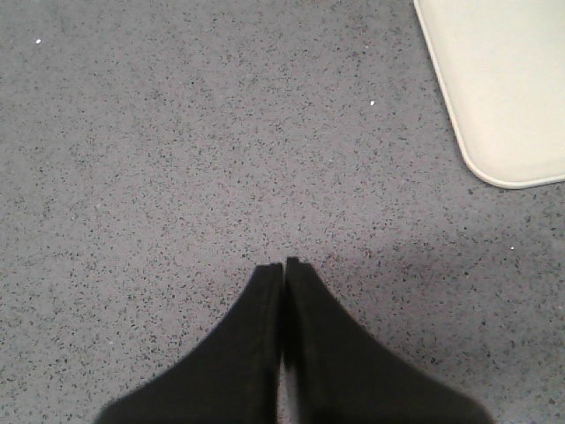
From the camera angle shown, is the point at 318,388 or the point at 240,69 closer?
the point at 318,388

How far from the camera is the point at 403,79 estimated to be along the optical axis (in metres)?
0.37

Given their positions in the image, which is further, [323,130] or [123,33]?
[123,33]

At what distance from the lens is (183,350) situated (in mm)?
325

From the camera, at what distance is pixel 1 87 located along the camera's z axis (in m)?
0.49

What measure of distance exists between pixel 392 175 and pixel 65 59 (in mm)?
382

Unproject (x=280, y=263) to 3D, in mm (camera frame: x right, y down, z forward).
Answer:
(-1, 20, 122)

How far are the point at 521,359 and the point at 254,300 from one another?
247mm

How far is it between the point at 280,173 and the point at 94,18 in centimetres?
31.2

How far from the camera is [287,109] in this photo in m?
0.39

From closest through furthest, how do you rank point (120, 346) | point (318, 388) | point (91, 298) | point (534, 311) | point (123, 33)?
1. point (318, 388)
2. point (534, 311)
3. point (120, 346)
4. point (91, 298)
5. point (123, 33)

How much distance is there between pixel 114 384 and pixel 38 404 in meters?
0.07

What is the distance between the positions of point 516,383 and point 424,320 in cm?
6.3

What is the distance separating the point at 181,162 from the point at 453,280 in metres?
0.24

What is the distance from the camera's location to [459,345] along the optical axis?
11.16 inches

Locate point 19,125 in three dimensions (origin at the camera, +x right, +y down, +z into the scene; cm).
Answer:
(-27.8, -7.0, 46.0)

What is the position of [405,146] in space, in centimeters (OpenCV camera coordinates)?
(9.8, -3.7, 34.6)

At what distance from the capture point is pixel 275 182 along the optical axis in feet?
1.19

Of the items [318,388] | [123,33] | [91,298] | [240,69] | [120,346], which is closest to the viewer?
[318,388]

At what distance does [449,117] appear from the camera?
33.6 cm

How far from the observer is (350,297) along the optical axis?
31.1 cm

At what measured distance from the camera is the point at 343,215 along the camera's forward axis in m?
0.34

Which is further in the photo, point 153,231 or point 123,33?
point 123,33
